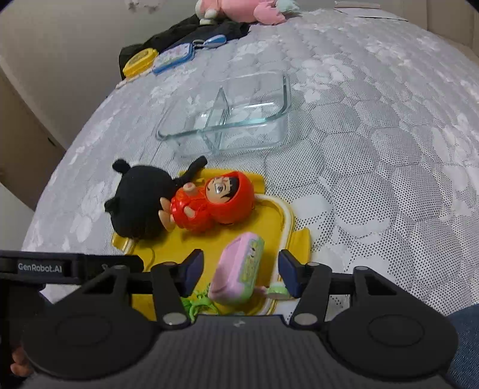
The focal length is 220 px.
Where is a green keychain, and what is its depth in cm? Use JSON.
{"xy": [197, 302], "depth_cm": 18.3}
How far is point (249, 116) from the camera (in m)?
0.340
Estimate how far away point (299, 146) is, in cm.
26.9
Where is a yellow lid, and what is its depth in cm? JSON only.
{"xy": [266, 227], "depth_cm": 22.1}
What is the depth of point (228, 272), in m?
0.158
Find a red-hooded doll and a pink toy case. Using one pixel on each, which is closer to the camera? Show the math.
Red-hooded doll: pixel (215, 203), depth ≈ 20.0 cm
Pink toy case: pixel (239, 269), depth ≈ 15.3 cm
Compare the depths: 15.3 < 20.0
Closer: pink toy case
